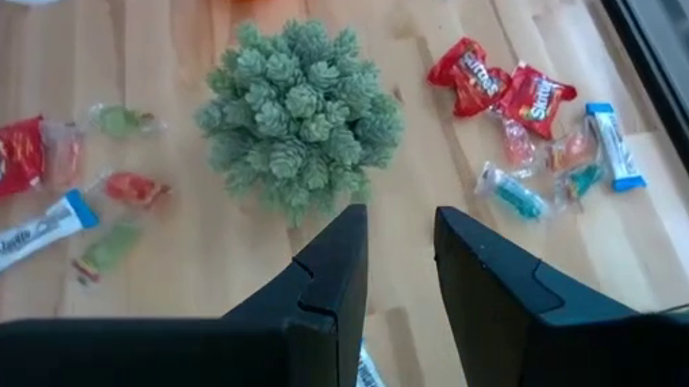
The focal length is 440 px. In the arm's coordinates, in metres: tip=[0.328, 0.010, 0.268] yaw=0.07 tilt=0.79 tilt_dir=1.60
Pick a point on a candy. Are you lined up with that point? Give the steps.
Candy: at (2, 155)
Where the gripper would land if lowered straight down: (366, 318)
Error right in the picture ≈ -0.309 m
Error up in the picture ≈ 0.121 m
Picture right, in the arm's axes = (cos(yaw), sin(yaw)) = (cos(0.07), sin(0.07)) = (0.998, 0.070)
Picture up, in the arm's axes = (-sin(yaw), cos(yaw)) = (-0.070, 0.998)
Move = error right * picture right + error up * picture up = -0.309 * (0.998, 0.070) + 0.121 * (-0.070, 0.998) = (-0.317, 0.099) m
New position = tip + move = (0.328, 0.010) + (-0.317, 0.099) = (0.011, 0.109) m
Distance to move = sqrt((-0.317)^2 + 0.099^2) = 0.332 m
Lined up (within 0.02 m)? 0.332 >= 0.02, so no
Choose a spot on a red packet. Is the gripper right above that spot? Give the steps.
Red packet: at (532, 97)
Where the gripper would land if lowered straight down: (366, 318)
Error right in the picture ≈ 0.163 m
Error up in the picture ≈ 0.208 m
Picture right, in the arm's axes = (cos(yaw), sin(yaw)) = (cos(0.07), sin(0.07)) = (0.998, 0.070)
Picture up, in the arm's axes = (-sin(yaw), cos(yaw)) = (-0.070, 0.998)
Move = error right * picture right + error up * picture up = 0.163 * (0.998, 0.070) + 0.208 * (-0.070, 0.998) = (0.148, 0.219) m
New position = tip + move = (0.328, 0.010) + (0.148, 0.219) = (0.476, 0.229) m
Distance to move = sqrt(0.148^2 + 0.219^2) = 0.264 m
Lined up (within 0.02 m)? 0.264 >= 0.02, so no
